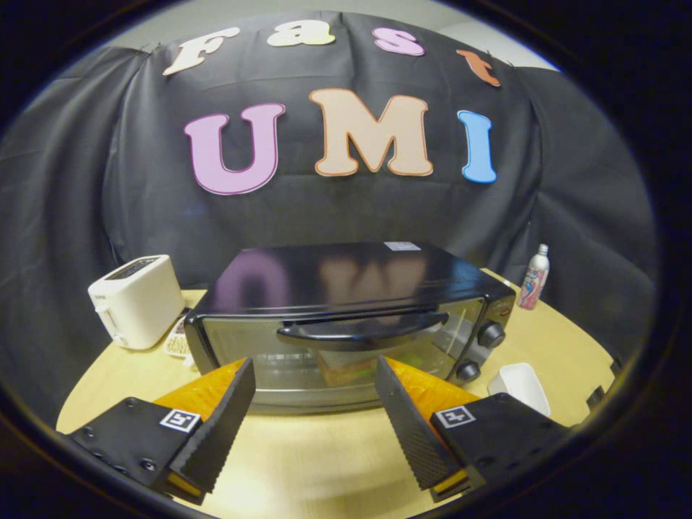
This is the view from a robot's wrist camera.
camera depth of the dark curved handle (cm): 16
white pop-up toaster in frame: YES
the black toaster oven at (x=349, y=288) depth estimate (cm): 21
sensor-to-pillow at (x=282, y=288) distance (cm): not in view
